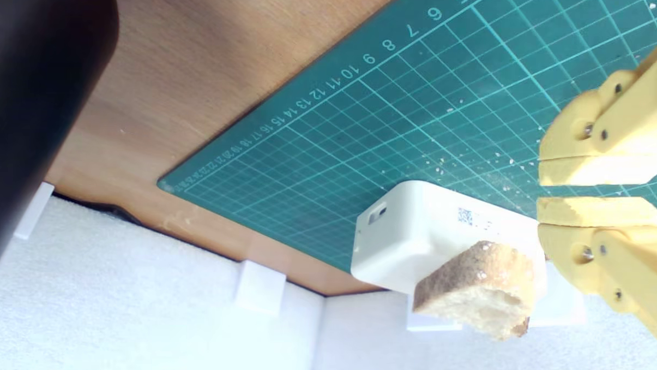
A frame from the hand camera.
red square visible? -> No
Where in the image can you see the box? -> column 420, row 232
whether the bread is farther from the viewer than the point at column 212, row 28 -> Yes
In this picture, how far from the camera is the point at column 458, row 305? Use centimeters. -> 32.5 centimetres
